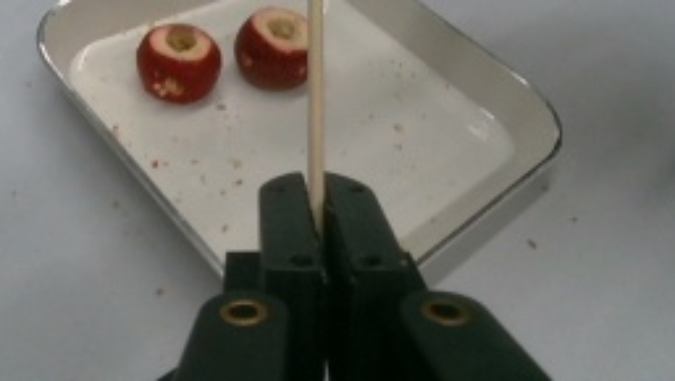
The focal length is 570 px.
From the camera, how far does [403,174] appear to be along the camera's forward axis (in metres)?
0.206

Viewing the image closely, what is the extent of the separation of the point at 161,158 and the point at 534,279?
12.8 centimetres

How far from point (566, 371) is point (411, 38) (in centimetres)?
14.5

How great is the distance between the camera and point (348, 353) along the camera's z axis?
7.7cm

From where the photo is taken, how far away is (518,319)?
185mm

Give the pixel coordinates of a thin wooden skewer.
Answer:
(316,32)

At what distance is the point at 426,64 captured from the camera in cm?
25.1

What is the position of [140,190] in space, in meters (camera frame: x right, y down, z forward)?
(-0.062, 0.000, 0.173)

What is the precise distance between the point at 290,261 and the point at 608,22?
0.304 meters

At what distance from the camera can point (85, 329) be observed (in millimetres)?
142

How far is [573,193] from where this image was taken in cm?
23.0

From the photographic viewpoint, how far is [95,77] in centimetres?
19.5

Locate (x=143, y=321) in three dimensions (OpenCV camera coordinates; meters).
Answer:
(-0.052, 0.035, 0.148)

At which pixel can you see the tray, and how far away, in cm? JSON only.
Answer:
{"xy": [405, 122], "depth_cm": 22.4}

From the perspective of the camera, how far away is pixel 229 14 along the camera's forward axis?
23.8 cm

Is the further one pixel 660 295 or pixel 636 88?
pixel 636 88

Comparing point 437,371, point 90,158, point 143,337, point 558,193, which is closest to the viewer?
point 437,371

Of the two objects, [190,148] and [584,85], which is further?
[584,85]

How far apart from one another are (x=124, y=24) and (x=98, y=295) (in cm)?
11.4
